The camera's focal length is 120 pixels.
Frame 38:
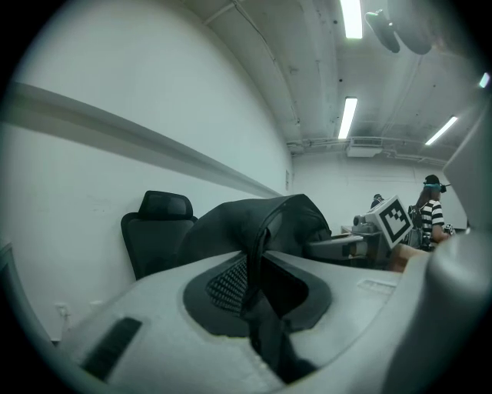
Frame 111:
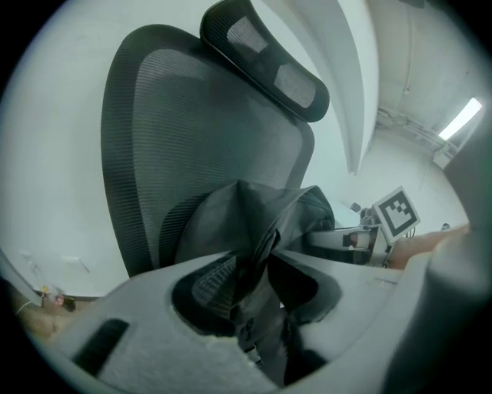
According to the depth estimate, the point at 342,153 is 1028 millimetres from the camera.
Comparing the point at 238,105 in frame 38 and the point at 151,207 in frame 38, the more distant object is the point at 238,105 in frame 38.
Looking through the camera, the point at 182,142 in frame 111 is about 154 millimetres away.
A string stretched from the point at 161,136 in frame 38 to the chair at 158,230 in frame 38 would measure 588 millimetres.
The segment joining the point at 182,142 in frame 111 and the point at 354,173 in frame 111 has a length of 3367 millimetres.
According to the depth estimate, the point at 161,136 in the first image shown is 570 millimetres from the camera.
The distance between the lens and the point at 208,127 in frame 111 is 171 millimetres.
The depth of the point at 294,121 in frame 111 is 284 millimetres.
